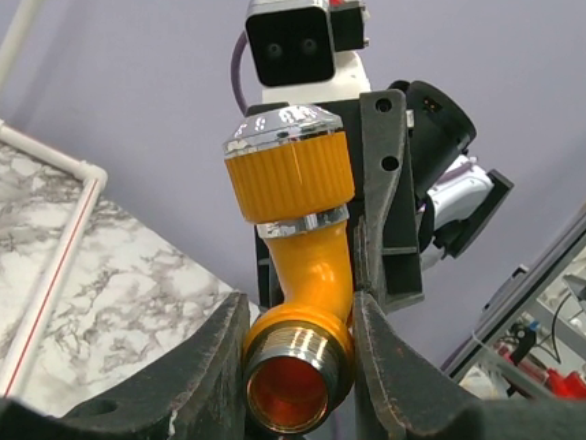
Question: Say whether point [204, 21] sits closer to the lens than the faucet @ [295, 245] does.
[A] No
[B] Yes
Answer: A

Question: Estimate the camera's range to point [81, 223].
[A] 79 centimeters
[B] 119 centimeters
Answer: A

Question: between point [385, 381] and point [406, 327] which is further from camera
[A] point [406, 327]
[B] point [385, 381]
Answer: A

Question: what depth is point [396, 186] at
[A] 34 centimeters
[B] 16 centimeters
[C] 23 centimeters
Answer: C

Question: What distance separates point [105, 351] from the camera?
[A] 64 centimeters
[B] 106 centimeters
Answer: A

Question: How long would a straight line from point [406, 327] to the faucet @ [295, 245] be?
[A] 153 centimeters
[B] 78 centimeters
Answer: B

